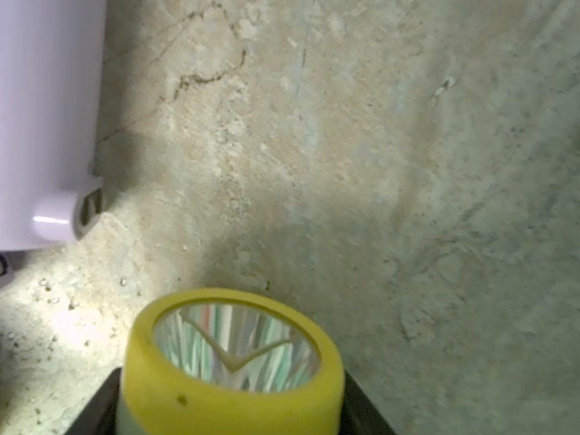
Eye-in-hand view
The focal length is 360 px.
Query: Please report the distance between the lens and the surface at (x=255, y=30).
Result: About 97 mm from the camera.
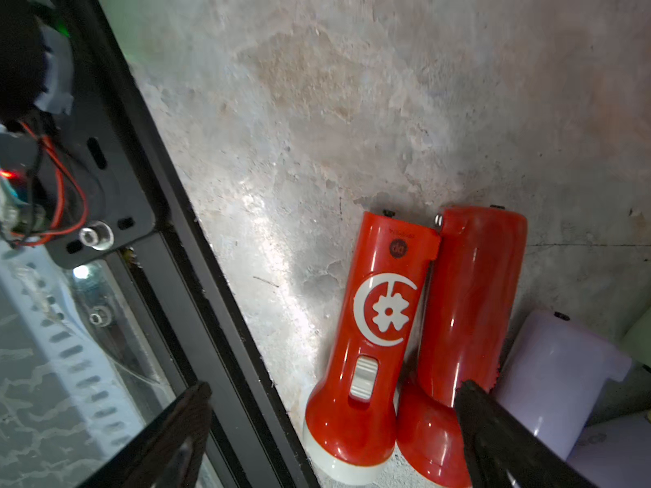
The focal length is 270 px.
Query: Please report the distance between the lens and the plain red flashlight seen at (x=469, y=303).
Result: About 122 mm from the camera.
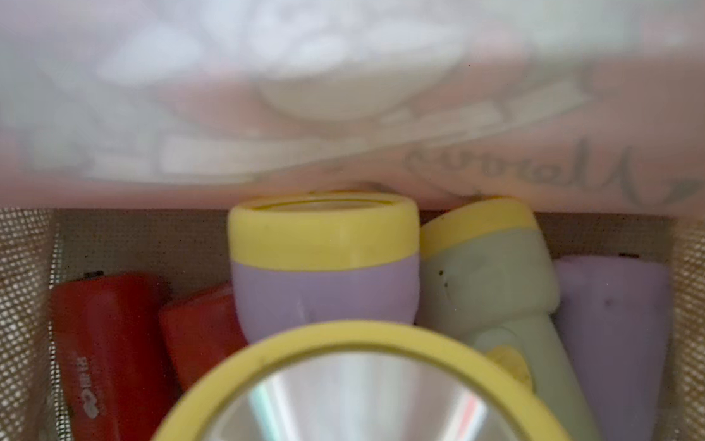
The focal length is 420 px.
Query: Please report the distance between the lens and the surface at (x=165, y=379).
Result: About 143 mm from the camera.
